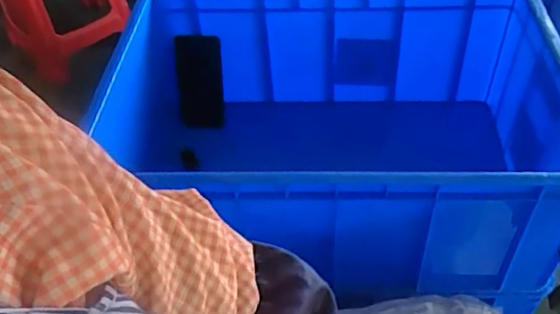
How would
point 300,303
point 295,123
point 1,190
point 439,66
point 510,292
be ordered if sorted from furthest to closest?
1. point 295,123
2. point 439,66
3. point 510,292
4. point 300,303
5. point 1,190

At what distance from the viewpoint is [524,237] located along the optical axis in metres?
0.655

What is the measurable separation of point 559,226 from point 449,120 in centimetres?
42.2

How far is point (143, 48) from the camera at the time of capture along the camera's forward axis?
965 millimetres

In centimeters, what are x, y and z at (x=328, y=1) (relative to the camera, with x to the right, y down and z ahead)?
(7.9, -25.4, 89.4)

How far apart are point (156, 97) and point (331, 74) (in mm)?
323

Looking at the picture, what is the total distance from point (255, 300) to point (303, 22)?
67.6cm

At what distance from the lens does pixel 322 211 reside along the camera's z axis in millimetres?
648

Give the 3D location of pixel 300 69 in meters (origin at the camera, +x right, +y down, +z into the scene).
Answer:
(0.037, -0.159, 1.005)

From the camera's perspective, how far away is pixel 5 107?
23.1cm

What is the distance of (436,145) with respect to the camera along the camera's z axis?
3.462 ft

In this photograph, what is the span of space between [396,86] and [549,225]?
1.454 ft

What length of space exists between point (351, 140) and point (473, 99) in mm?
240

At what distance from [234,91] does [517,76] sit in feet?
1.636

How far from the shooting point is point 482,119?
1.023m

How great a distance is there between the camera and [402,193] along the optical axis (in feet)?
1.998

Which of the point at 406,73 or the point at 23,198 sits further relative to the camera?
the point at 406,73

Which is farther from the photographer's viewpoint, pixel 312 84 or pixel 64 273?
pixel 312 84

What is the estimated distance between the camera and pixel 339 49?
960 millimetres

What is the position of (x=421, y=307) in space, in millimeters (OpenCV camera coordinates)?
(162, 173, 631)

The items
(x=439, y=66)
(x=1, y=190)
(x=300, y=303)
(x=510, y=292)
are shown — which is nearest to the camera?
(x=1, y=190)

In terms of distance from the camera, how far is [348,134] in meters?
1.071

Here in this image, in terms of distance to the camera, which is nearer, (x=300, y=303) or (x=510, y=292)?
(x=300, y=303)
